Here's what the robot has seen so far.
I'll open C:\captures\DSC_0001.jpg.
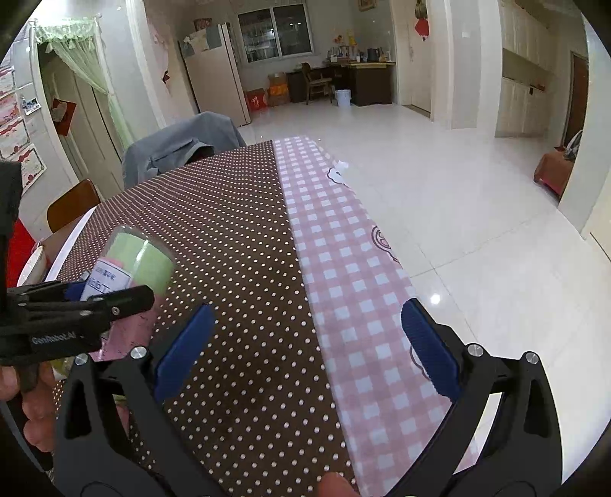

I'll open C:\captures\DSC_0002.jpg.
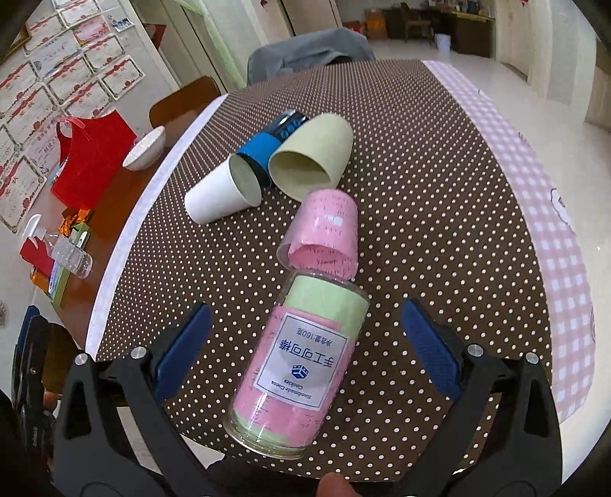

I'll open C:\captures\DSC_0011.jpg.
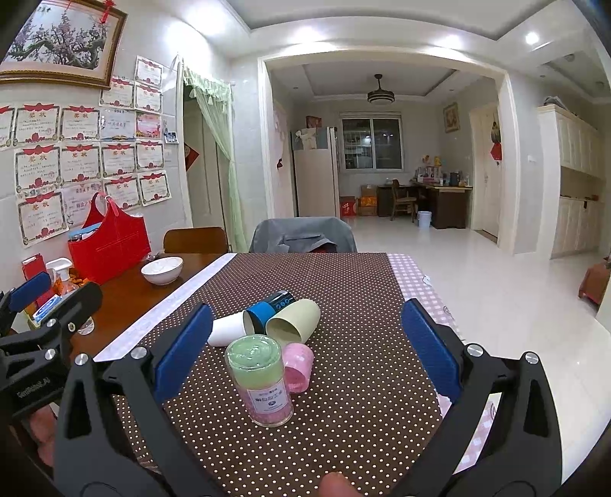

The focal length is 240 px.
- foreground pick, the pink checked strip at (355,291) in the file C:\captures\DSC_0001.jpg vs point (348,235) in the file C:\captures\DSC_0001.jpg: The pink checked strip at (355,291) in the file C:\captures\DSC_0001.jpg
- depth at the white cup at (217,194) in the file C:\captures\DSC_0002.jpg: 0.27 m
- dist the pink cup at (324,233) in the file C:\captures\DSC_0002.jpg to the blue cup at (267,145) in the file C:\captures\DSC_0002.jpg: 0.16 m
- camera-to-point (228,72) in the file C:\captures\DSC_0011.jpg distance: 2.15 m
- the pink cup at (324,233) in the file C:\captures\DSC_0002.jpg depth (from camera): 0.18 m
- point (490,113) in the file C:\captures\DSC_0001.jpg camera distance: 2.00 m
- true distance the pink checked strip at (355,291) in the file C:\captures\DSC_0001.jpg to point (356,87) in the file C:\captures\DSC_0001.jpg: 3.72 m
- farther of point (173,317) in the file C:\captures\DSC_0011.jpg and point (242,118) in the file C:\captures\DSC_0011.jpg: Point (242,118) in the file C:\captures\DSC_0011.jpg
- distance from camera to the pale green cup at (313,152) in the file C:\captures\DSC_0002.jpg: 0.22 m
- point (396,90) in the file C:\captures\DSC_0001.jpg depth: 3.04 m
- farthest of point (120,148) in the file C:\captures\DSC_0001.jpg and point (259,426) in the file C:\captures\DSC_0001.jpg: Point (120,148) in the file C:\captures\DSC_0001.jpg
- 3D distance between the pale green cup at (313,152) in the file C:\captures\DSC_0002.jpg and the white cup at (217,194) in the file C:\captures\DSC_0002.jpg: 0.13 m
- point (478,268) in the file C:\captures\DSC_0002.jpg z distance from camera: 0.18 m
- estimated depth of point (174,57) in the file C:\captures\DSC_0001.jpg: 2.05 m
